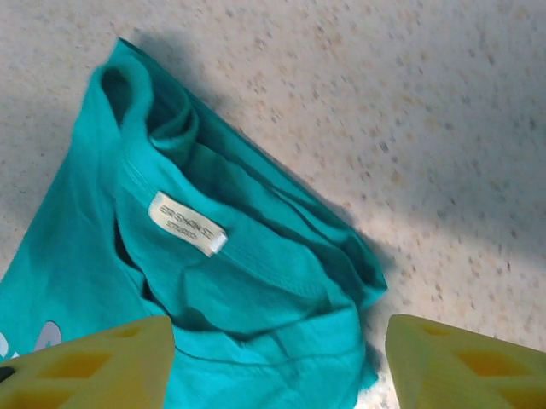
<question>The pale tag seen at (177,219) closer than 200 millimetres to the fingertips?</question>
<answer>Yes</answer>
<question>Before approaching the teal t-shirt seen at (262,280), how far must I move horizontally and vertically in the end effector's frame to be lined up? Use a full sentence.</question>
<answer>In the gripper frame, pointing the fingers straight at the teal t-shirt seen at (262,280) calls for a shift of 0.3 inches left and 1.2 inches down.</answer>
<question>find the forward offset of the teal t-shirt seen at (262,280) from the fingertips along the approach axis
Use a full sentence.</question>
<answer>Along the gripper's pointing direction, the teal t-shirt seen at (262,280) lies ahead of the fingertips by 2.4 inches.</answer>
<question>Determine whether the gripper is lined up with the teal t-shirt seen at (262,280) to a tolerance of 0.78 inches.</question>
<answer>No</answer>
